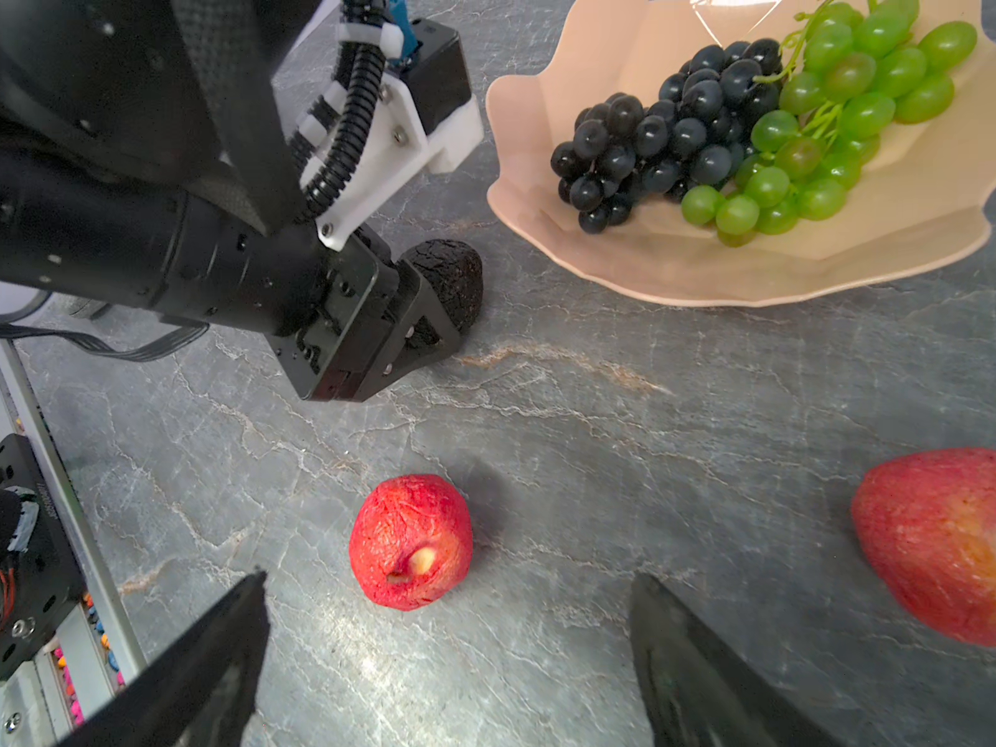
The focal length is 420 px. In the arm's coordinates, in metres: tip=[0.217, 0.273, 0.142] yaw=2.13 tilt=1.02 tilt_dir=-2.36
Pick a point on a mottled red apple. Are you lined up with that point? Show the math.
Mottled red apple: at (413, 530)
Going straight down, the gripper lands at: (531, 604)
Error right in the picture ≈ -0.039 m
Error up in the picture ≈ 0.026 m
Picture right, in the arm's axes = (cos(yaw), sin(yaw)) = (cos(2.13), sin(2.13)) = (-0.531, 0.848)
Picture up, in the arm's axes = (-sin(yaw), cos(yaw)) = (-0.848, -0.531)
Move = error right · picture right + error up · picture up = -0.039 · (-0.531, 0.848) + 0.026 · (-0.848, -0.531) = (-0.001, -0.047) m
Target = tip + move = (0.217, 0.273) + (-0.001, -0.047) = (0.216, 0.226) m
Distance to move = √((-0.001)² + (-0.047)²) = 0.047 m
Lined up (within 0.02 m)? 0.047 ≥ 0.02, so no
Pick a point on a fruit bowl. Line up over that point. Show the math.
Fruit bowl: at (911, 224)
Going straight down, the gripper lands at: (531, 604)
Error right in the picture ≈ 0.183 m
Error up in the picture ≈ 0.131 m
Picture right, in the arm's axes = (cos(yaw), sin(yaw)) = (cos(2.13), sin(2.13)) = (-0.531, 0.848)
Picture up, in the arm's axes = (-sin(yaw), cos(yaw)) = (-0.848, -0.531)
Move = error right · picture right + error up · picture up = 0.183 · (-0.531, 0.848) + 0.131 · (-0.848, -0.531) = (-0.208, 0.086) m
Target = tip + move = (0.217, 0.273) + (-0.208, 0.086) = (0.009, 0.359) m
Distance to move = √((-0.208)² + 0.086²) = 0.225 m
Lined up before moving (within 0.02 m)? 0.225 ≥ 0.02, so no
